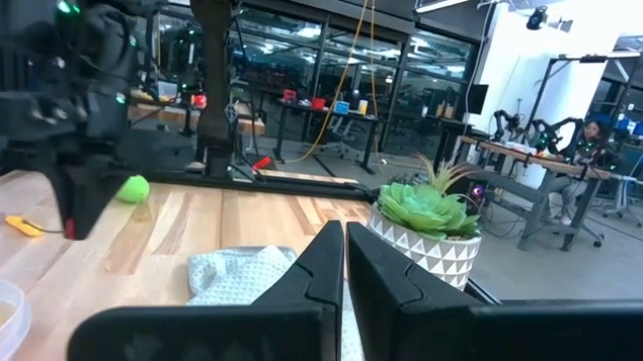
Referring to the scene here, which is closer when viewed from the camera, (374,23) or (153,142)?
(153,142)

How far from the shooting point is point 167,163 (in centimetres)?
28.6

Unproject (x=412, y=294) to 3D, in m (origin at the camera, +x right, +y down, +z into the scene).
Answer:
(0.017, 0.021, 0.062)

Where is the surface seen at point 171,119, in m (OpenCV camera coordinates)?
(-0.719, -0.292, 1.572)

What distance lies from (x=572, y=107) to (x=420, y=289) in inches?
184.21

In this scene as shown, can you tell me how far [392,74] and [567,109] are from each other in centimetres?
211.3

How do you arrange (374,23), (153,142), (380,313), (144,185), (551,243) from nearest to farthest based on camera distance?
(380,313), (153,142), (144,185), (551,243), (374,23)

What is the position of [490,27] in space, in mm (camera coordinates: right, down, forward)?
(2256, -2041, 4351)

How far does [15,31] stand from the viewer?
21.8 cm

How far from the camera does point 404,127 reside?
15.563ft

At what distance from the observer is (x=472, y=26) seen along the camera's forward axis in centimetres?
450.5

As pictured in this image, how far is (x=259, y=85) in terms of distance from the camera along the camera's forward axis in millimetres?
3993

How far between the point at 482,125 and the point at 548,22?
5.284 ft

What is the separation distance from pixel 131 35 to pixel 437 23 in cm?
494.8

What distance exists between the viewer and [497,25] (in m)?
4.24

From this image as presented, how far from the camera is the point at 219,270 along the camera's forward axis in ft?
1.31

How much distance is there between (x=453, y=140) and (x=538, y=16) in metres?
2.02

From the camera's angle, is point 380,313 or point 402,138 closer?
point 380,313

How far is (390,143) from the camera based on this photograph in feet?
15.72

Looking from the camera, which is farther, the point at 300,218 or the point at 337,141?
the point at 337,141

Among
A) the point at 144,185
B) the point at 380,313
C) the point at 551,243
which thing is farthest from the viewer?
the point at 551,243

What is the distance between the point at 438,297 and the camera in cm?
6.1

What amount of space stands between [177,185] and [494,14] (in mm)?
4928
